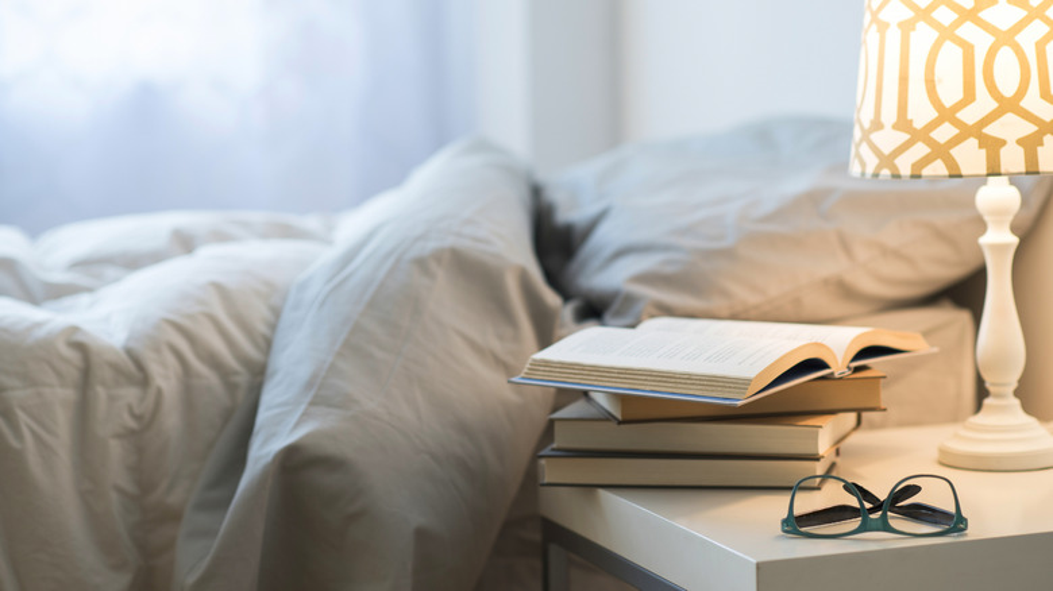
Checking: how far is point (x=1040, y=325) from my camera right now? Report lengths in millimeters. 1611 mm
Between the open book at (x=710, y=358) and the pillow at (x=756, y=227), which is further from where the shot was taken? The pillow
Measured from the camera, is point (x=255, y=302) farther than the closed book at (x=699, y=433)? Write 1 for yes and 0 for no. 1
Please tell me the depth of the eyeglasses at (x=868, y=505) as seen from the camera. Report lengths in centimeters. 123.3 cm
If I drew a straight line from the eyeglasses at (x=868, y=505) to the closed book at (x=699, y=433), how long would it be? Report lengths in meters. 0.153 m
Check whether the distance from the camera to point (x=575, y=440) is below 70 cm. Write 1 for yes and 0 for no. 0
